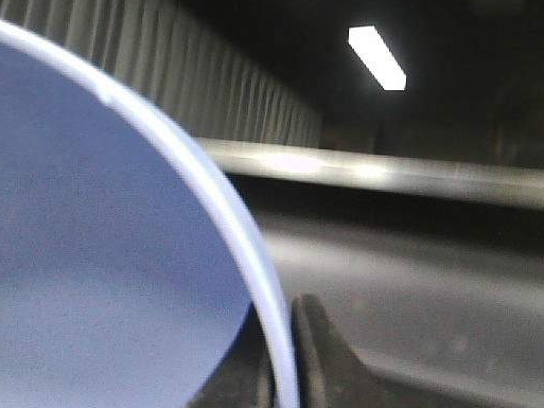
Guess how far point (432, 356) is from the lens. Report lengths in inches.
I'd estimate 13.1 in.

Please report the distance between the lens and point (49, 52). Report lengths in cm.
About 8.7 cm from the camera.

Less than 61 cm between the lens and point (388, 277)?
Yep.

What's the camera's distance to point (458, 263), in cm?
The depth is 35.9 cm.

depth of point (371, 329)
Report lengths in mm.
352 mm from the camera.

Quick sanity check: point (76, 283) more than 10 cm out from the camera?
Yep.

